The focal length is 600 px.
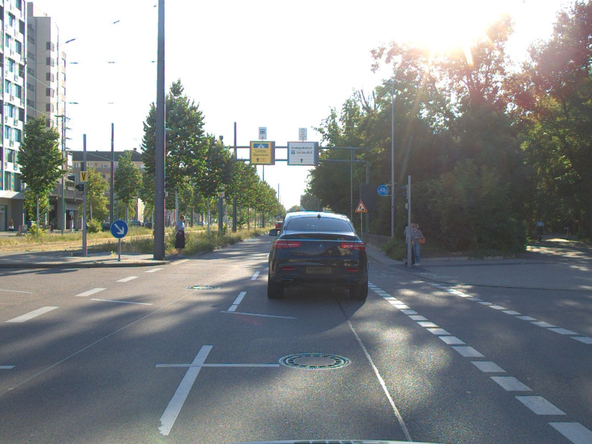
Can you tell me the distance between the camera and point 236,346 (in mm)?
7127

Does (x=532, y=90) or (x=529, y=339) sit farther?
(x=532, y=90)

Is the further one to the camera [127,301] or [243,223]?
[243,223]

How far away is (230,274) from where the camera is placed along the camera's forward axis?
1777 cm

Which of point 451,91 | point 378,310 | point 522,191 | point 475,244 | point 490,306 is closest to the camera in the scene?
point 378,310

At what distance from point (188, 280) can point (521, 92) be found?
35251 mm

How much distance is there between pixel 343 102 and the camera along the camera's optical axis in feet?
226

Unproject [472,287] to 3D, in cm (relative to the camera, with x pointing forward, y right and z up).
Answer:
(1494, 444, -158)

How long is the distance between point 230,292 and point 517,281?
325 inches

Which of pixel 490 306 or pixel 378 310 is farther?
pixel 490 306

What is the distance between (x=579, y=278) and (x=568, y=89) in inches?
1228

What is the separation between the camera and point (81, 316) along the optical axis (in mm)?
9373

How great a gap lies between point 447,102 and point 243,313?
3829 centimetres

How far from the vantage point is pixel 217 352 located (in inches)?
271

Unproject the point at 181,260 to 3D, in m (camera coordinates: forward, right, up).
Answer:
(23.38, -4.45, -1.44)

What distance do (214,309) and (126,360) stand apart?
154 inches

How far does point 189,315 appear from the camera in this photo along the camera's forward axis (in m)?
9.44

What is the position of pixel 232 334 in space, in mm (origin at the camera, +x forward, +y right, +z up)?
(8053, -849, -1441)

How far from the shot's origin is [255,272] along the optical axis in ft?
60.7

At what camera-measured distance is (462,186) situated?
27.8 metres

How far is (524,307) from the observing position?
11.0 metres

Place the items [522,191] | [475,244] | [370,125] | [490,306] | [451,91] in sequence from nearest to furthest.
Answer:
[490,306], [475,244], [522,191], [370,125], [451,91]

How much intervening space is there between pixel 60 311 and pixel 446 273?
13.4 meters
